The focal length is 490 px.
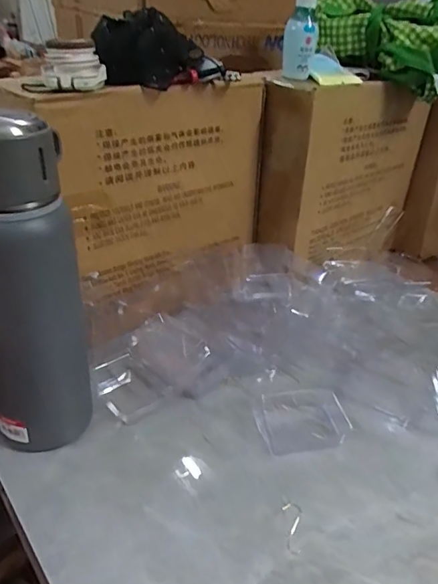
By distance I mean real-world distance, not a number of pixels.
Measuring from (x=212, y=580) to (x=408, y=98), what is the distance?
2.056 ft

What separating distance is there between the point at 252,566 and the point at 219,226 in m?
0.396

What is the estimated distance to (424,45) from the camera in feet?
1.925

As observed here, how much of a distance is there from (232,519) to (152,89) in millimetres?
399

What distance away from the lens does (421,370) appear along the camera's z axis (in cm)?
54.7

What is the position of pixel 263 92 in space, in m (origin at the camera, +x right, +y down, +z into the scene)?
(0.053, -0.240, 0.589)

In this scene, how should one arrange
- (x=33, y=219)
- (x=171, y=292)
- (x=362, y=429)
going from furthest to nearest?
(x=171, y=292)
(x=362, y=429)
(x=33, y=219)

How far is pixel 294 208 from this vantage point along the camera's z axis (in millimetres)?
614

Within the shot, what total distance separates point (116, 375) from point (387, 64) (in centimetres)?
50.2

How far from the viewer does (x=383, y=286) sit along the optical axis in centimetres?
67.9

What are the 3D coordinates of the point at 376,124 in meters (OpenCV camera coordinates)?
(0.210, -0.223, 0.647)

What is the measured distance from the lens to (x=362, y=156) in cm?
65.9

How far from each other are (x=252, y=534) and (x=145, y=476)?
0.341 ft

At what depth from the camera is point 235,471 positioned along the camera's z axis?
429 mm

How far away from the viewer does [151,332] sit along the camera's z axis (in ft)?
1.755

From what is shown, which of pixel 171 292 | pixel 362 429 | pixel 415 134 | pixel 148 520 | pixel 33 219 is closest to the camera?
pixel 33 219

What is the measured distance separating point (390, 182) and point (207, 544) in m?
0.589

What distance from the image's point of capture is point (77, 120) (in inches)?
17.70

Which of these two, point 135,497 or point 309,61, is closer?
point 135,497

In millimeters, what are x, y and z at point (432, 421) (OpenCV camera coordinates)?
(213, 129, 481)

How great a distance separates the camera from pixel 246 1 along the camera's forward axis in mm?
741

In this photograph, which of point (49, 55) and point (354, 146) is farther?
point (354, 146)
